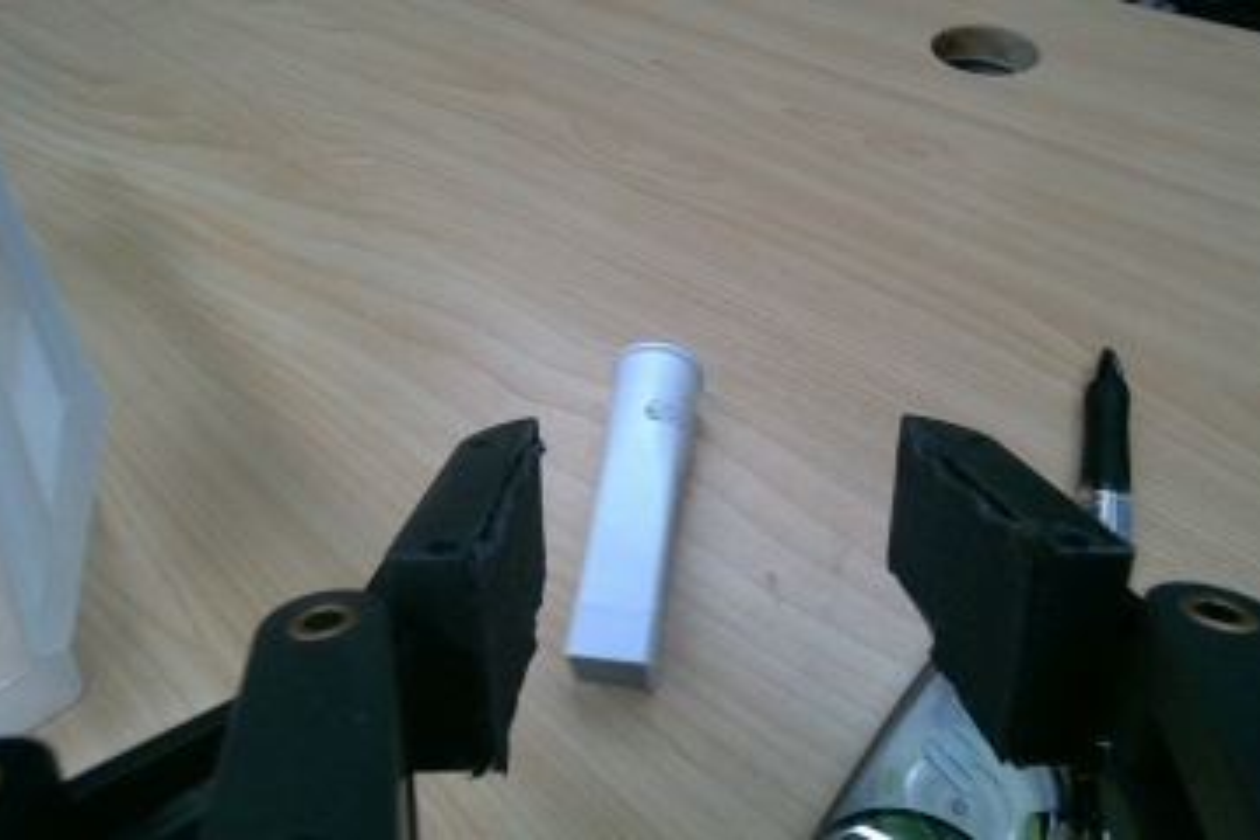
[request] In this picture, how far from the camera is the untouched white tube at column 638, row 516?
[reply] 0.183 metres
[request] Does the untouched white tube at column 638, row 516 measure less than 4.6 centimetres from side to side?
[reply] Yes
